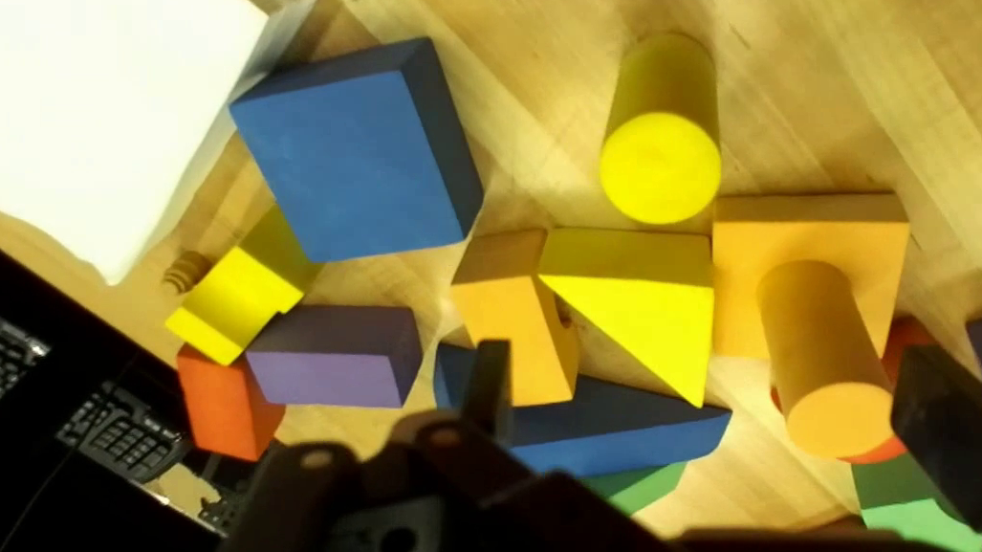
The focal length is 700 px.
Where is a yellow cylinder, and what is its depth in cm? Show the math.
Pixel: (661, 165)
Edges: (606, 128), (718, 128)
Size in the image = 718 - 606 = 112 px
Physical size ≈ 3.4 cm
Depth = focal length × physical size / size in the image = 700 × 3.4 / 112 = 21.2 cm
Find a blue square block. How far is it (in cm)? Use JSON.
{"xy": [355, 164], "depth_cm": 27.4}
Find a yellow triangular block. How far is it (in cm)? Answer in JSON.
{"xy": [656, 320], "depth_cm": 30.0}
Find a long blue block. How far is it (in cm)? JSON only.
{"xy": [624, 447], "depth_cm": 36.5}
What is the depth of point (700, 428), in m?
0.377
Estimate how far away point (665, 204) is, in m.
0.222
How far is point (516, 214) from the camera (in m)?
0.324
